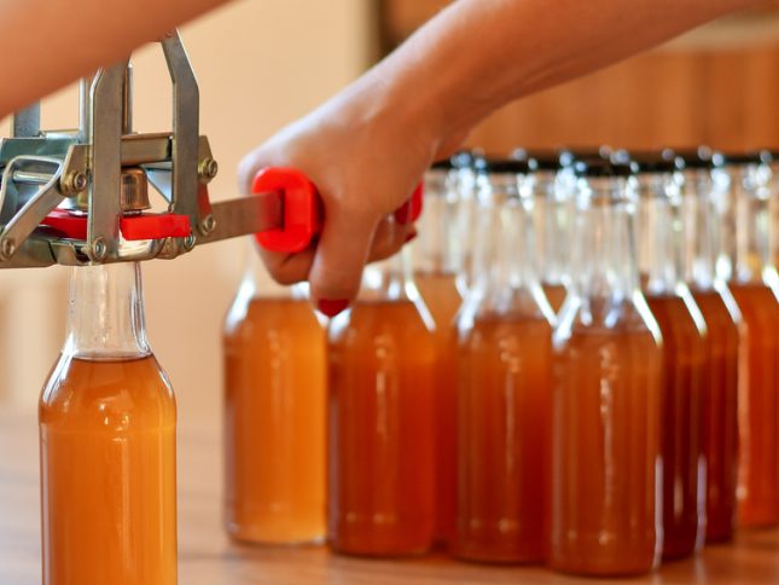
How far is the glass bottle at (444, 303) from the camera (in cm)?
165.6
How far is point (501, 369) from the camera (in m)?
1.584
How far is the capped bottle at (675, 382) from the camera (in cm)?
159.0
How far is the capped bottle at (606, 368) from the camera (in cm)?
154.8
